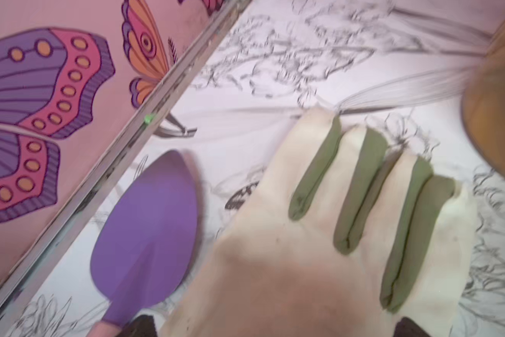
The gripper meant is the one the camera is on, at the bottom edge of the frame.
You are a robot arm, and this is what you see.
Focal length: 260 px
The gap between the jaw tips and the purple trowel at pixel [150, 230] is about 11.6 cm.
